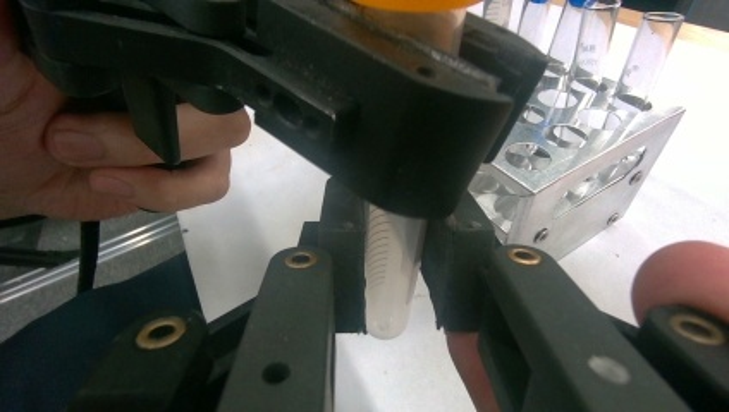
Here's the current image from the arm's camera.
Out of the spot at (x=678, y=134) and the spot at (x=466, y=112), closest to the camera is the spot at (x=466, y=112).
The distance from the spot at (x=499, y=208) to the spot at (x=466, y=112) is 0.124 meters.
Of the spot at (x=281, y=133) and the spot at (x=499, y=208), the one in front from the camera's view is the spot at (x=281, y=133).
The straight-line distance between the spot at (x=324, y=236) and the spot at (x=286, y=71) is 0.032 meters.
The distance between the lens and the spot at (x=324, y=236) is 0.075 meters.
